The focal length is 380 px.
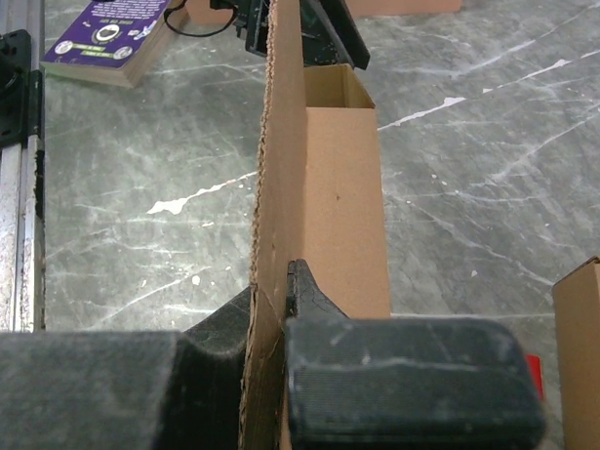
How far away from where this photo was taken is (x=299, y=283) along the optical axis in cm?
11.4

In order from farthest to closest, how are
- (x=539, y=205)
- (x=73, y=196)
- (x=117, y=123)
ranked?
1. (x=117, y=123)
2. (x=73, y=196)
3. (x=539, y=205)

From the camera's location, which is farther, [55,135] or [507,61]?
[55,135]

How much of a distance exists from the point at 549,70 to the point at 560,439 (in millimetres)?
332

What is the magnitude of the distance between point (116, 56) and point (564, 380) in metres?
0.52

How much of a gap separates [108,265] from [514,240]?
34.7 centimetres

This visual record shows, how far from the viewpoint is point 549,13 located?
41.3 centimetres

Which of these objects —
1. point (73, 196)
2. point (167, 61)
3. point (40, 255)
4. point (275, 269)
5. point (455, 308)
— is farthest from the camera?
point (167, 61)

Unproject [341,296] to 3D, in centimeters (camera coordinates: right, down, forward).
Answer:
(2.2, 3.7, 19.9)

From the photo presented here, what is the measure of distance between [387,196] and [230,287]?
156 millimetres

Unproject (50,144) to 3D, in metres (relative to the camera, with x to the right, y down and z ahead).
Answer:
(-0.277, -0.089, 0.423)

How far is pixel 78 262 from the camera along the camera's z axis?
0.35m

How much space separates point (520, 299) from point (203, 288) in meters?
0.25

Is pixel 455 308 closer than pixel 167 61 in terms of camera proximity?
Yes

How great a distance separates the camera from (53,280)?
34.5cm

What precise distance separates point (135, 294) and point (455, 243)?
0.890 ft

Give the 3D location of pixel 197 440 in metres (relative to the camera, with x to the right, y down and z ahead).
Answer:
(-0.010, 0.021, 0.038)

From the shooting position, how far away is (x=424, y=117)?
371 mm

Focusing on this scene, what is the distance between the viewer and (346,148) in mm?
249

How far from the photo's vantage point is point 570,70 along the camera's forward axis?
373 mm

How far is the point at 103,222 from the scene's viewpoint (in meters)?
0.37

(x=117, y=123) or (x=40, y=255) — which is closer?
(x=40, y=255)

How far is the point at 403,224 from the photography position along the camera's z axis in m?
0.32
